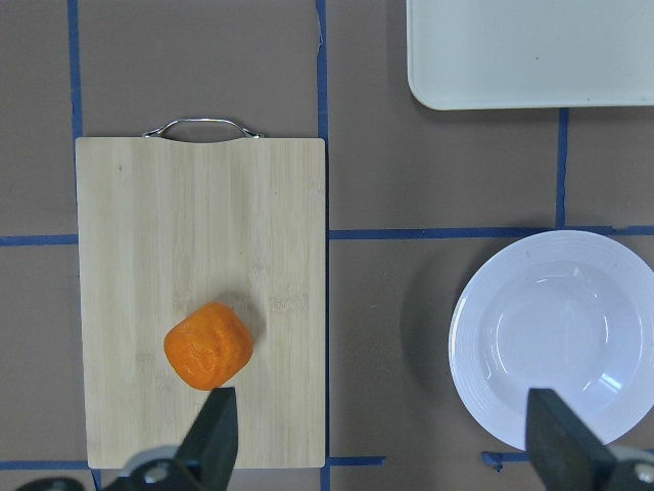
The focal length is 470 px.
> Assess if the surface at (278, 407) is at a larger distance from the camera than the surface at (211, 457). Answer in JSON.
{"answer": true}
> Along the viewing direction, how far away is the round plate at (557, 339) (mm)? Answer in JSON.
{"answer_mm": 486}
> what is distance of the orange at (207, 347) to the camera
I need it in mm. Answer in JSON.
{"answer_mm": 424}
> The surface at (438, 473) is how far from the camera (mm)? Answer in JSON.
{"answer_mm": 502}
